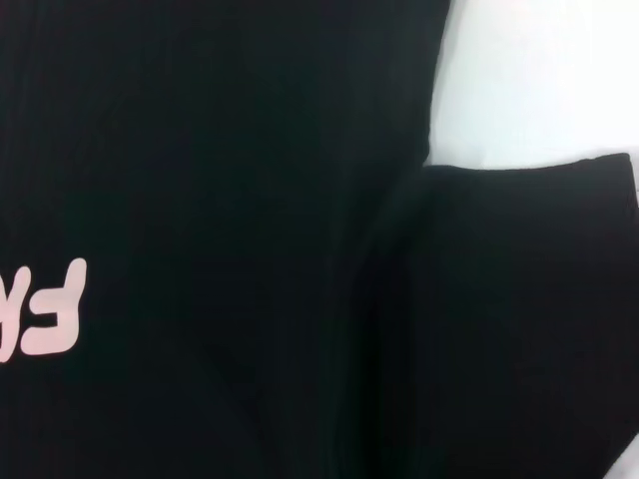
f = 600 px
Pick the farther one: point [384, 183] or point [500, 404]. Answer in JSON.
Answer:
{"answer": "point [384, 183]"}
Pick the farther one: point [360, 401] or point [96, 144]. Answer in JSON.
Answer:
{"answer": "point [96, 144]"}
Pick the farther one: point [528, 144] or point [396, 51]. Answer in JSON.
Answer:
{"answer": "point [396, 51]"}
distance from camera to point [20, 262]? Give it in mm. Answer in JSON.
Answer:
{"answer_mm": 319}
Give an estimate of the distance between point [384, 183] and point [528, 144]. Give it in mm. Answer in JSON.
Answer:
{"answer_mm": 56}
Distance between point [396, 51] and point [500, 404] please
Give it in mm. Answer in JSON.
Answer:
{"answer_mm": 155}
